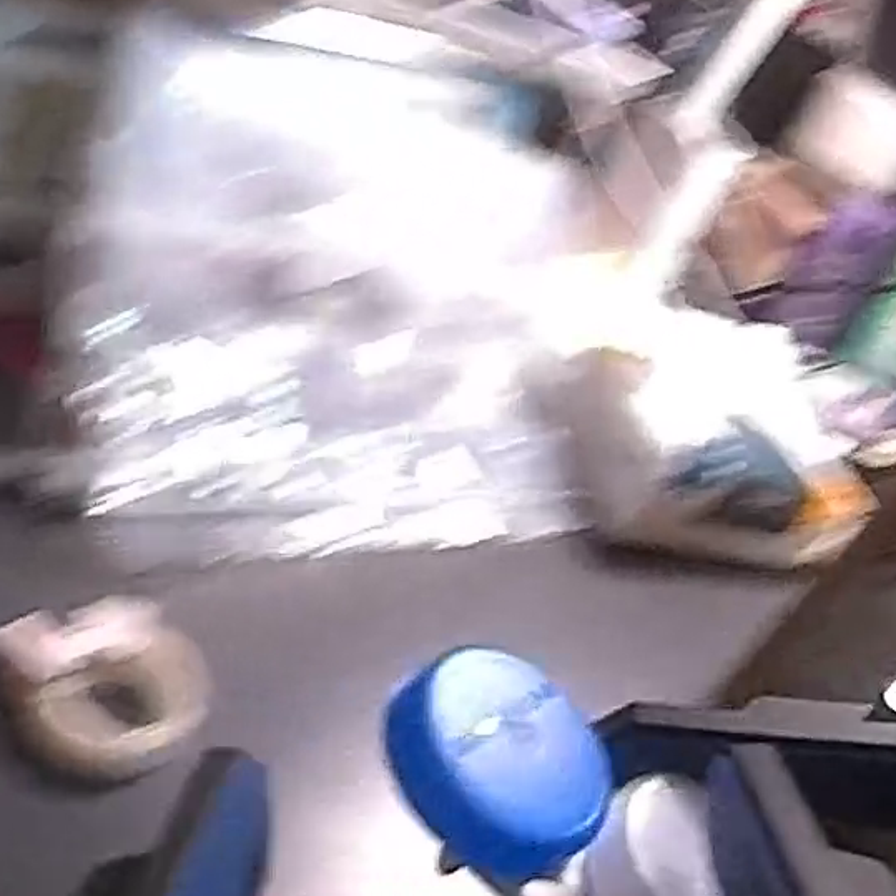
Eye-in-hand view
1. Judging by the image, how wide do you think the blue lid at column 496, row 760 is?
2.9 centimeters wide.
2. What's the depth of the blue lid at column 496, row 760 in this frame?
It's 11.8 centimeters away.
